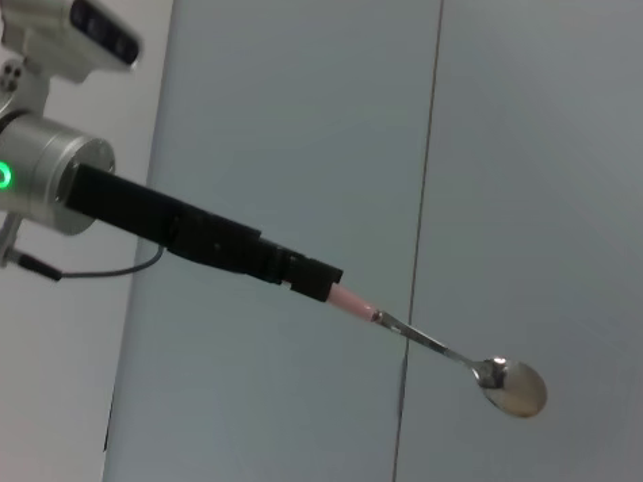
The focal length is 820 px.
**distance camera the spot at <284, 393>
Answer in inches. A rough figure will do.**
The depth of the spot at <284, 393> is 31 inches.

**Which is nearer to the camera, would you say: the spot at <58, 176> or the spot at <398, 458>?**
Between the spot at <58, 176> and the spot at <398, 458>, the one closer to the camera is the spot at <58, 176>.

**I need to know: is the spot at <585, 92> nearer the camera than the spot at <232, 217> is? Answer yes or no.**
yes

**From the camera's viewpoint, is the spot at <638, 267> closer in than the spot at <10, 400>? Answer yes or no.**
yes

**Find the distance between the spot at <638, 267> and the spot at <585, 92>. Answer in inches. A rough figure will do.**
The distance separating the spot at <638, 267> and the spot at <585, 92> is roughly 6 inches.

